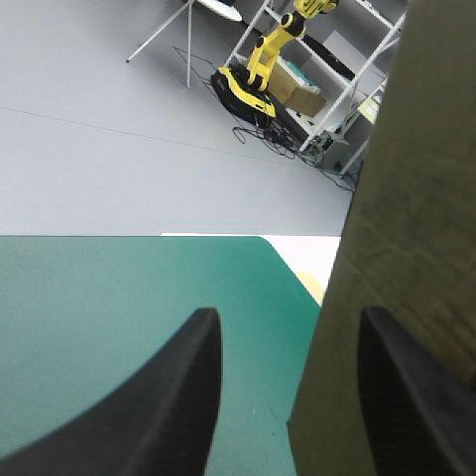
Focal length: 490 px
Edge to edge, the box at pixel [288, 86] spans 29 cm.
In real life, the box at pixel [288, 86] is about 58 cm long.
